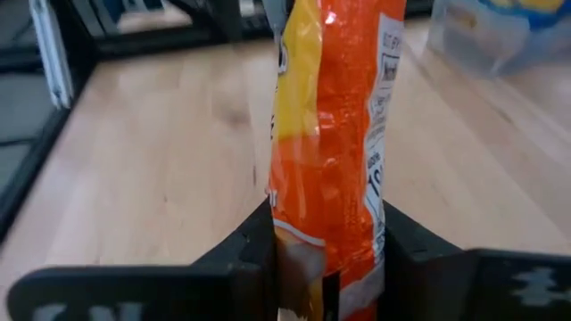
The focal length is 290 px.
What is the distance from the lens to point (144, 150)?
0.32 m

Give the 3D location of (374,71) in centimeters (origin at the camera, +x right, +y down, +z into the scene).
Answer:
(2.0, -2.0, 6.5)

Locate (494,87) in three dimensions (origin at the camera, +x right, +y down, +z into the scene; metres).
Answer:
(0.259, -0.090, 0.358)

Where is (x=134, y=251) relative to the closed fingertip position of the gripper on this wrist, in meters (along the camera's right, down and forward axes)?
(-0.136, 0.057, 0.131)

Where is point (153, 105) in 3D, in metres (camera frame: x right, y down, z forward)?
(-0.172, -0.071, 0.376)

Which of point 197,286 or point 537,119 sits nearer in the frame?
point 197,286

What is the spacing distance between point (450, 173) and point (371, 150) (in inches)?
9.78

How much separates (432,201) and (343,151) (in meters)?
0.23

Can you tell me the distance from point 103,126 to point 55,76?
4.42 inches

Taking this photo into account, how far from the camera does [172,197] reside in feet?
0.90

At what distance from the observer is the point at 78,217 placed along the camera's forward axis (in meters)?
0.27

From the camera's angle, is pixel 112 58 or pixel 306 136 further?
pixel 112 58

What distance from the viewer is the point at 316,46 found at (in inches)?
2.52

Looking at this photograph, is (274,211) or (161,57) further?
(161,57)

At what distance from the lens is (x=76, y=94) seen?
40.2cm

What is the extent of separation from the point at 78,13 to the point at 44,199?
0.946 ft

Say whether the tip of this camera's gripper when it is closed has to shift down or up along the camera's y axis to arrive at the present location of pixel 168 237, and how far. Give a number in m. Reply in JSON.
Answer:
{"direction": "down", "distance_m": 0.047}

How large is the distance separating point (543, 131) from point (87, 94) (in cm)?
56.0

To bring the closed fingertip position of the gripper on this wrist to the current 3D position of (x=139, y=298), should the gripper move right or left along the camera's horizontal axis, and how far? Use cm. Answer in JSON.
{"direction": "left", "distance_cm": 2.9}

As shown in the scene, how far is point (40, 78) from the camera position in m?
0.43

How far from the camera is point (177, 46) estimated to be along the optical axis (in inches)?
18.33

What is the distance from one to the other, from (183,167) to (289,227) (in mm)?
255

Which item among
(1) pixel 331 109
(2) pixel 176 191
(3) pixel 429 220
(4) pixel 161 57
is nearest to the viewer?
(1) pixel 331 109

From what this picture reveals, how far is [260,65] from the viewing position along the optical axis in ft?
1.39

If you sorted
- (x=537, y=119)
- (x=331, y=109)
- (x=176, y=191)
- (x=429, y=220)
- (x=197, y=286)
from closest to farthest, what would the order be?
(x=197, y=286) → (x=331, y=109) → (x=429, y=220) → (x=176, y=191) → (x=537, y=119)

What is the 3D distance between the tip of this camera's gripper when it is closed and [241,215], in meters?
0.16

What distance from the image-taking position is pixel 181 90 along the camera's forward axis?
39.4 centimetres
